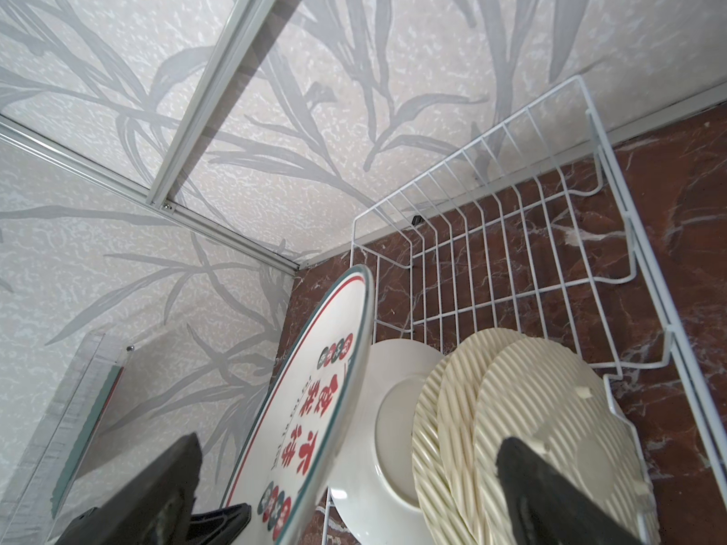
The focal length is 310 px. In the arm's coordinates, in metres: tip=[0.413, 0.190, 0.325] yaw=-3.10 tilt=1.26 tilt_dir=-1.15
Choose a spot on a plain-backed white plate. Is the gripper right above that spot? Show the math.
Plain-backed white plate: pixel (391, 423)
Going straight down, the gripper lands at: (624, 492)
Offset right in the image ≈ -0.142 m
Offset up in the image ≈ 0.054 m
Image right, in the arm's axes = (cos(yaw), sin(yaw)) = (cos(-3.10), sin(-3.10)) = (-0.999, -0.042)
Image up, in the arm's axes = (-sin(yaw), cos(yaw)) = (0.042, -0.999)
Move = offset right × image right + offset up × image up = -0.142 × (-0.999, -0.042) + 0.054 × (0.042, -0.999) = (0.144, -0.048) m
Target = tip + move = (0.413, 0.190) + (0.144, -0.048) = (0.557, 0.142) m
Distance to move = √(0.144² + (-0.048)²) = 0.152 m
Lined up (within 0.02 m)? 0.152 ≥ 0.02, so no
